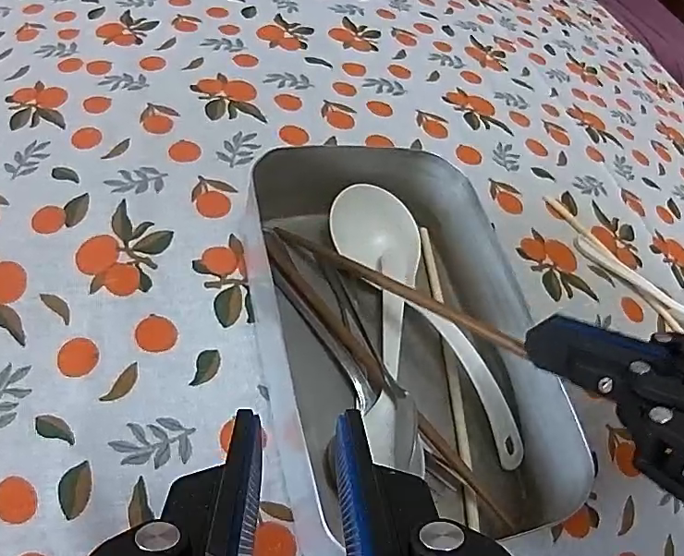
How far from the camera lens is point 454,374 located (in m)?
0.29

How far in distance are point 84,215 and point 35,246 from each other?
0.04m

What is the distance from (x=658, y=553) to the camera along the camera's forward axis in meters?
0.26

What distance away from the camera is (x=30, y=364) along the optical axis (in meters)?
0.24

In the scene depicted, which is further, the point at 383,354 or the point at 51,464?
the point at 383,354

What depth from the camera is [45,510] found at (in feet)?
0.67

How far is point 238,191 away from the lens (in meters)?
0.34

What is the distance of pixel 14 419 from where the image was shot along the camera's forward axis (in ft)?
0.74

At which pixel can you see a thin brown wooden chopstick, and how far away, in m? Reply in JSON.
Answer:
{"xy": [396, 288], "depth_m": 0.287}

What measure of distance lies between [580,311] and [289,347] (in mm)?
196

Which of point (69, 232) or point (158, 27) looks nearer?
point (69, 232)

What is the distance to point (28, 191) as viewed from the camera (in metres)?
0.30

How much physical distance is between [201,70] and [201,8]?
10.9 cm

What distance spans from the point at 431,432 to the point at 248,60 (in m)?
0.33

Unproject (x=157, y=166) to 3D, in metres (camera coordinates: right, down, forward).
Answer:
(-0.115, -0.070, 0.339)

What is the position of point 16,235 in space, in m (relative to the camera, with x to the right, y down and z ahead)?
(-0.184, -0.025, 0.284)

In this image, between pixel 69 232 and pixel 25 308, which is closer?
pixel 25 308

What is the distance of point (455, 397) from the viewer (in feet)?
0.93
